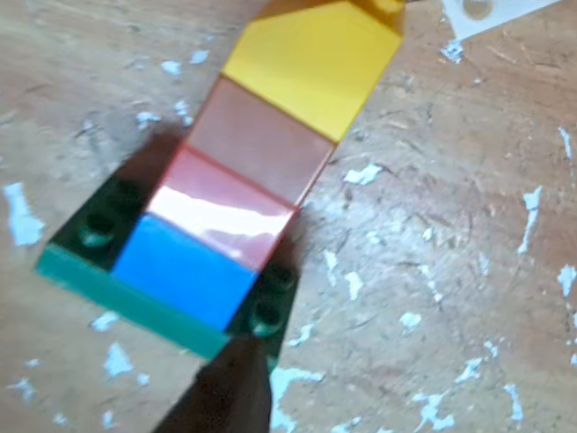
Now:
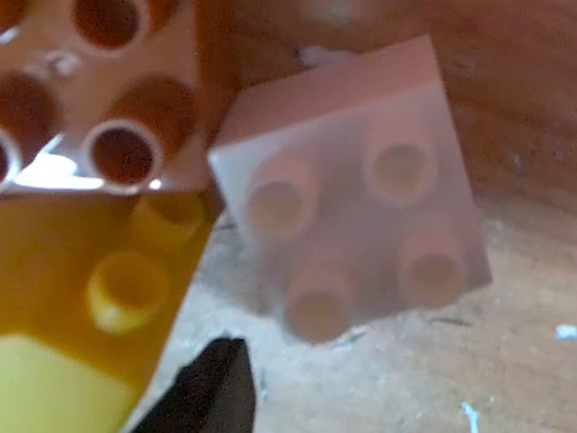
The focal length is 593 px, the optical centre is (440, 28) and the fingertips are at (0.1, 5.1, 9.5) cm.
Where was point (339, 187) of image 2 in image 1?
out of view
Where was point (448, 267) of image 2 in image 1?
out of view
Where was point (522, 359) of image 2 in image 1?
out of view
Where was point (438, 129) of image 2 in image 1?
out of view
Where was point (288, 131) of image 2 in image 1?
out of view
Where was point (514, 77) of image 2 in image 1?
out of view
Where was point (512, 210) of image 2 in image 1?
out of view
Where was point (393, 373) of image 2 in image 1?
[511, 105]
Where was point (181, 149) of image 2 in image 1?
out of view
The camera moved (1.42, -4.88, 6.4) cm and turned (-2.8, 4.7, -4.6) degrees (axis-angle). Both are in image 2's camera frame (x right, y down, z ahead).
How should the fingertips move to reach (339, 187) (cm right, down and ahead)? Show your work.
In image 1: out of view, so can't triangulate
Depth ≈ 8.0 cm
Right of the camera ≈ -1.4 cm
Down from the camera ≈ 2.0 cm
From the fingertips = (right, down, depth) − fingertips = (-1.4, 2.0, 8.0) − (0.1, 5.1, 9.5) = (-1.5, -3.1, -1.5) cm
If I closed now, would that point be between the fingertips? no
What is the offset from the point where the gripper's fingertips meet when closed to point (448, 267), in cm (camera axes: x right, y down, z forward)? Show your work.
In image 1: out of view, so can't triangulate
Depth ≈ 8.3 cm
Right of the camera ≈ 0.1 cm
Down from the camera ≈ 3.1 cm
From the fingertips = (right, down, depth) − fingertips = (0.1, 3.1, 8.3) − (0.1, 5.1, 9.5) = (0.0, -2.0, -1.2) cm
If I closed now, would that point be between the fingertips? no
